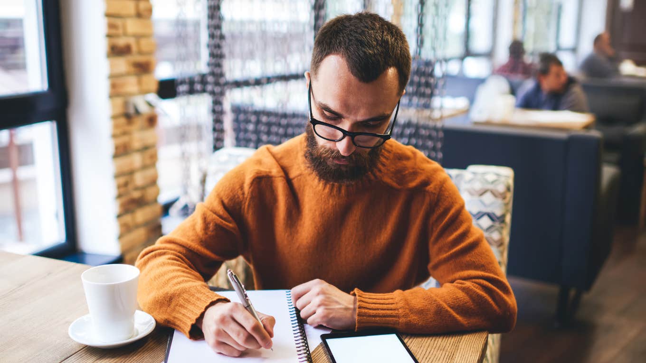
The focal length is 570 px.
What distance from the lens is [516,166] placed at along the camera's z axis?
291cm

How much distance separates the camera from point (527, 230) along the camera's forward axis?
287 centimetres

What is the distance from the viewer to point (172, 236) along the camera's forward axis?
4.09ft

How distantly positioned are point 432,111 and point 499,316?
1708mm

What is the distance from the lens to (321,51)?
118 cm

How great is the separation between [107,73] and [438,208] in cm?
162

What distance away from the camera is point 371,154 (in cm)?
123

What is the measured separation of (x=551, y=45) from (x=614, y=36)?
1695mm

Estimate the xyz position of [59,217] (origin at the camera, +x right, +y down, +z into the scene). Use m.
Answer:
(-1.16, 0.16, 2.53)

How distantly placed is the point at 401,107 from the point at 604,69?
437 centimetres

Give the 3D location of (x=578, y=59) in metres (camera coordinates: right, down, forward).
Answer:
(4.57, -2.20, 10.25)

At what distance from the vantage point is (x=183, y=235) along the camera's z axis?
1253mm

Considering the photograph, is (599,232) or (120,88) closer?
(120,88)

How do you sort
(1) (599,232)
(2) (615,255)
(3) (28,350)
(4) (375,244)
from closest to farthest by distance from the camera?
(3) (28,350), (4) (375,244), (1) (599,232), (2) (615,255)

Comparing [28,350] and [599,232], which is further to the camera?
[599,232]

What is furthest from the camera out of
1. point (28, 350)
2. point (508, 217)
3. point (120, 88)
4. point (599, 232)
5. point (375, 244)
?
point (599, 232)

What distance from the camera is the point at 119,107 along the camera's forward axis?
2408 mm

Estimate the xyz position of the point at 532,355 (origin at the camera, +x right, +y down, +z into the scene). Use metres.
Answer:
(0.92, 0.76, 2.50)

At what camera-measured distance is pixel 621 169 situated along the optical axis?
4188 millimetres

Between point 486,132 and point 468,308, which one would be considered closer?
point 468,308

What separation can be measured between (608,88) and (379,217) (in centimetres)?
470

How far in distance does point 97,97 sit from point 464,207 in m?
1.71

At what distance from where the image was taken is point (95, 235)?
99.6 inches
